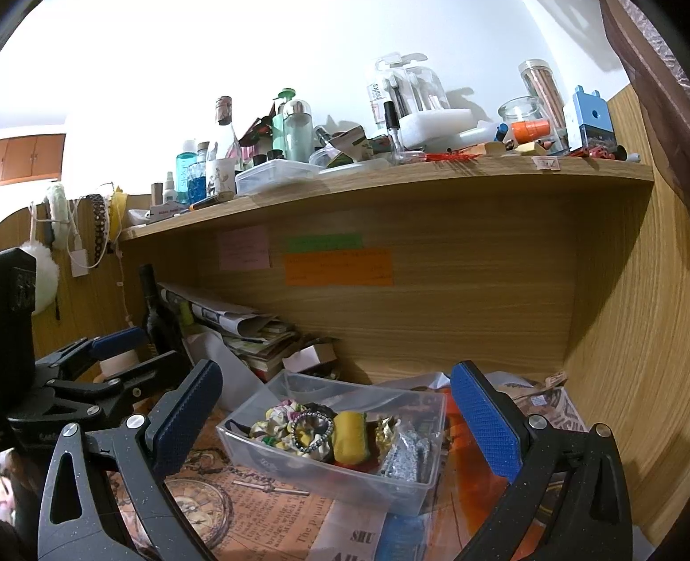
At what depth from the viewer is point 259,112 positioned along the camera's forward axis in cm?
47.2

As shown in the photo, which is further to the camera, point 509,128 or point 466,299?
point 466,299

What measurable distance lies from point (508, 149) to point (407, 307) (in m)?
0.304

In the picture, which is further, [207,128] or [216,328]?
[207,128]

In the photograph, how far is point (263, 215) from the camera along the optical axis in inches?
13.73

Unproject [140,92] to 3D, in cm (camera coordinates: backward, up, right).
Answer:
(-59.6, 69.2, -72.9)

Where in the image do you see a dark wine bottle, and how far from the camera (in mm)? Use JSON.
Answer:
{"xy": [158, 318], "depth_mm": 370}

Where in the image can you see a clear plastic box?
(254, 455)

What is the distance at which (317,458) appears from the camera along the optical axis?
0.270 metres

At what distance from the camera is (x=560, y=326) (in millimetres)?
340

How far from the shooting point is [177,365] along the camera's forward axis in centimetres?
12.2

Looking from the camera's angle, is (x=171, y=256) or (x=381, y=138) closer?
(x=381, y=138)

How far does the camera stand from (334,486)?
0.225 m

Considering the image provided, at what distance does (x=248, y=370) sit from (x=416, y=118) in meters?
0.439

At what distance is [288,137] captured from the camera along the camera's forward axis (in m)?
0.338

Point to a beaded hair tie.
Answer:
(311, 433)

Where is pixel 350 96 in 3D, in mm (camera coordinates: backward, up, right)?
(-406, 326, 12)

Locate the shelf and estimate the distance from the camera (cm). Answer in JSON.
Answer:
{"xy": [386, 185], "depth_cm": 20.3}

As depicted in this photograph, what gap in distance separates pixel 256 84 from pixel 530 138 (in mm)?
545

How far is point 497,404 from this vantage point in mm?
72

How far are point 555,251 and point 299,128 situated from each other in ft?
1.367

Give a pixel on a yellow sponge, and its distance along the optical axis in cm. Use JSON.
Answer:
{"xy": [348, 435], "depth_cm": 25.7}
